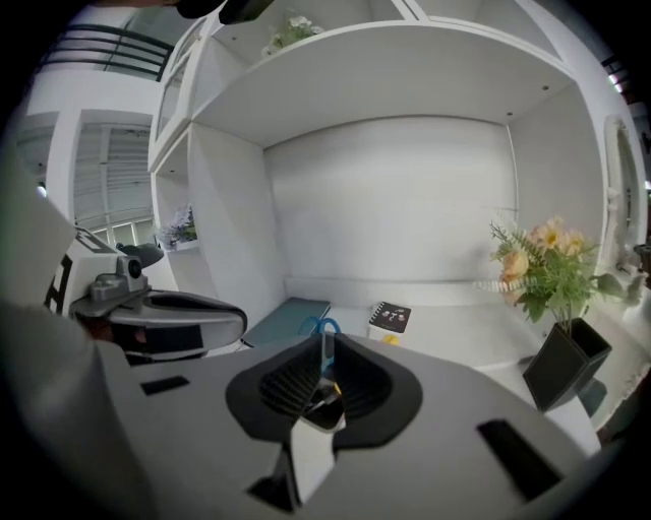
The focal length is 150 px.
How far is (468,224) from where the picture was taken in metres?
0.301

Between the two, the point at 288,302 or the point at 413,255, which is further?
the point at 288,302

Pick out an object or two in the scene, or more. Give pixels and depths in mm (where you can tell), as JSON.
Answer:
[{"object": "black vase", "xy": [565, 369]}, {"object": "small dark spiral notepad", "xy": [389, 318], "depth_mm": 338}]

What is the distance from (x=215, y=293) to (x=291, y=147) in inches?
16.95

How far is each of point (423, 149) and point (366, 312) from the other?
446mm

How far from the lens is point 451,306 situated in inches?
13.54

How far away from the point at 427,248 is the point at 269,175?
0.502 metres

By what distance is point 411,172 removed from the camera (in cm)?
31.4

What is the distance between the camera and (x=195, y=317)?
0.087 metres

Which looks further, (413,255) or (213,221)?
(413,255)

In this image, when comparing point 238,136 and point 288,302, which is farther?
point 288,302

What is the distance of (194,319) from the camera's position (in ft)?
0.276

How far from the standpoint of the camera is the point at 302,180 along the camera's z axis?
0.404 m

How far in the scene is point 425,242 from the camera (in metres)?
0.350

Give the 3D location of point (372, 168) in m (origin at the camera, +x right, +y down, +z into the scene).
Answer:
(0.109, -0.228, 0.340)

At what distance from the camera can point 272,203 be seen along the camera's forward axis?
446 mm

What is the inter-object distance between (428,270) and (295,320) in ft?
1.235

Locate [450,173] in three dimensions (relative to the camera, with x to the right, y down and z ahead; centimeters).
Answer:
(29.0, -20.9, 28.2)
